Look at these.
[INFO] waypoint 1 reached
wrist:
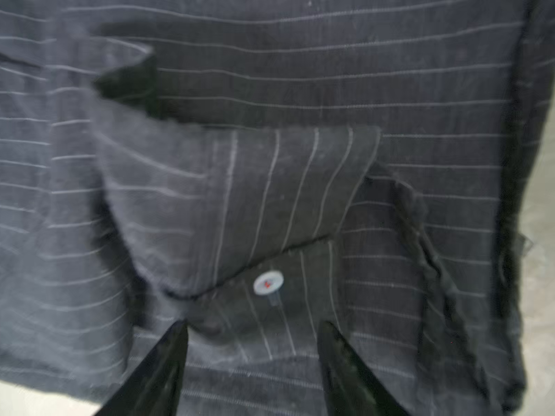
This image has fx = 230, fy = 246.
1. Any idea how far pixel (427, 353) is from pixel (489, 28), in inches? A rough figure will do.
5
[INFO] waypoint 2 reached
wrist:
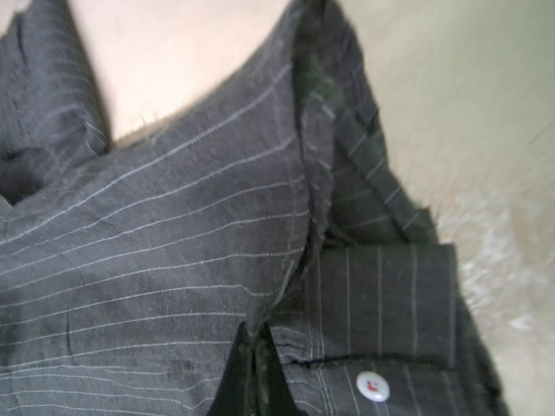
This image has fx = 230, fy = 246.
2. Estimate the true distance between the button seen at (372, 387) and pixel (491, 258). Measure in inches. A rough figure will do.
3
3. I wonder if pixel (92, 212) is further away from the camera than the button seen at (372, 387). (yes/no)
Yes
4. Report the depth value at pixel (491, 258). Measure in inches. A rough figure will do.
4
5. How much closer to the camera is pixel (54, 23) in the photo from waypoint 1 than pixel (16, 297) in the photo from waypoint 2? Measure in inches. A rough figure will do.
3
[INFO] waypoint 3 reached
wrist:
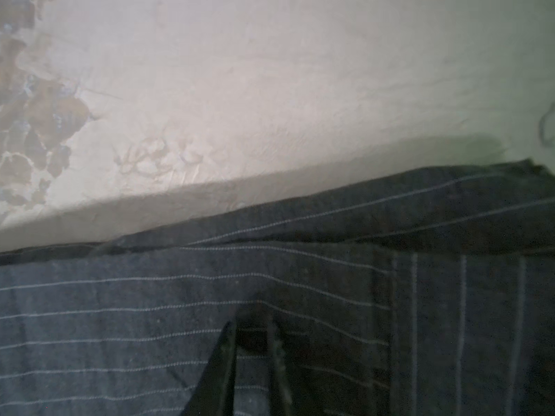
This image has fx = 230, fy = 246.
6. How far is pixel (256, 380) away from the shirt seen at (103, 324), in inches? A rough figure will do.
3
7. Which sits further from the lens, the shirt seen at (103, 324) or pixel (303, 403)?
shirt seen at (103, 324)
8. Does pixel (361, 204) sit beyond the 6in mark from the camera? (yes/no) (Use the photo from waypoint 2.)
No
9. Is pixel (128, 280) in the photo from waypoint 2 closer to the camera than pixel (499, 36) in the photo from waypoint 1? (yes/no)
No
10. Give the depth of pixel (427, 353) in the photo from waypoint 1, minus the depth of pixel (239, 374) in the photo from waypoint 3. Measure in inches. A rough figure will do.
1
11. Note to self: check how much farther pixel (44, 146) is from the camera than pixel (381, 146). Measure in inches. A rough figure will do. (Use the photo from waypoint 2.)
2
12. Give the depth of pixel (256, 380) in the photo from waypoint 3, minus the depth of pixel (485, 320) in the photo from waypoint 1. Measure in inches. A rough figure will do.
-1
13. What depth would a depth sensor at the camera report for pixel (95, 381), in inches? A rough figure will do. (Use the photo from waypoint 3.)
4
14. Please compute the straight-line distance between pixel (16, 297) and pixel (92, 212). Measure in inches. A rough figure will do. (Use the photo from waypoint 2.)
5
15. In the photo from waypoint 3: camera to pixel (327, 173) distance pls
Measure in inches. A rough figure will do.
4
